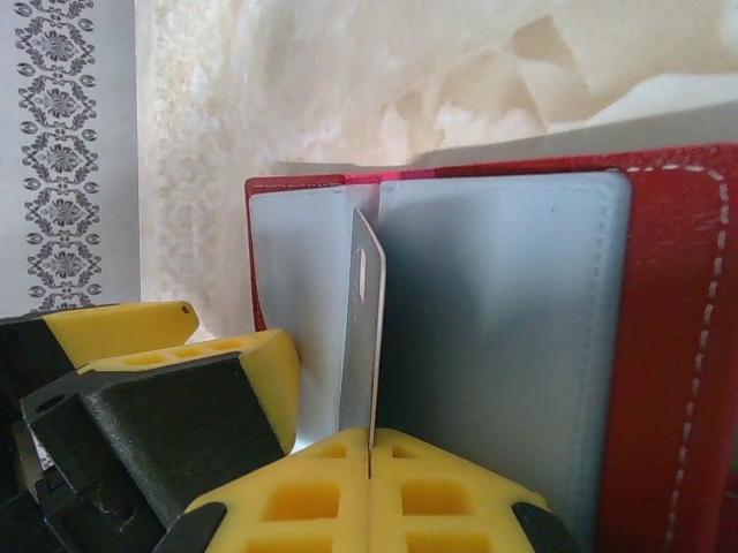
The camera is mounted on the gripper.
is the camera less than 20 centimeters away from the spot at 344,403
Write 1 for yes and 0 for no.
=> 1
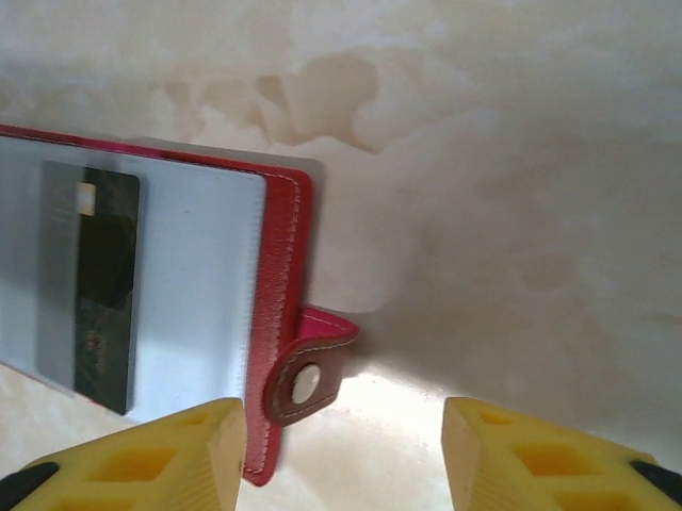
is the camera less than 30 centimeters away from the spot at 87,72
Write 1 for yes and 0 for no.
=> 1
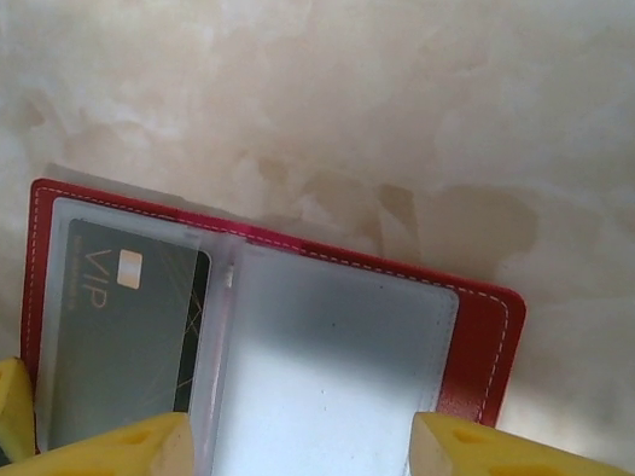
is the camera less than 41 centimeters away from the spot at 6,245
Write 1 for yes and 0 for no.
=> 1
